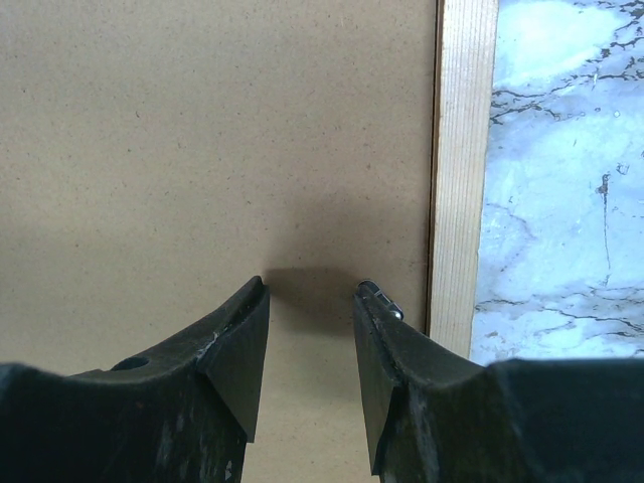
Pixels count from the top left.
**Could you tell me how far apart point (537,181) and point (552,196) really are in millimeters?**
8mm

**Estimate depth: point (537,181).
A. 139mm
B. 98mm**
A

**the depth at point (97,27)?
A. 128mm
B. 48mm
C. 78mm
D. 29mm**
A

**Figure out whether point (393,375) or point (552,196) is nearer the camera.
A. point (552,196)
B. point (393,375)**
B

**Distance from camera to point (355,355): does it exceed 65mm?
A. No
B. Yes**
B

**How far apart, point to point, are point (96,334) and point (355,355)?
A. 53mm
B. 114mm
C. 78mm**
B

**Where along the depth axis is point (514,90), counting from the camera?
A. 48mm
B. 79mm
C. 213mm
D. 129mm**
D

